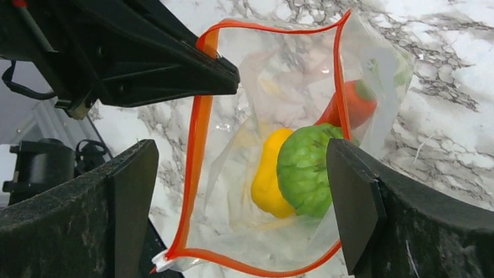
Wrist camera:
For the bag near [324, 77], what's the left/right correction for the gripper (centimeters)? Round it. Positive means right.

10

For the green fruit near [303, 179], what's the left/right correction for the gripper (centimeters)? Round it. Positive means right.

4

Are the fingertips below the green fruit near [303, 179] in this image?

no

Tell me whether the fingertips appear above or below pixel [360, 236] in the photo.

above

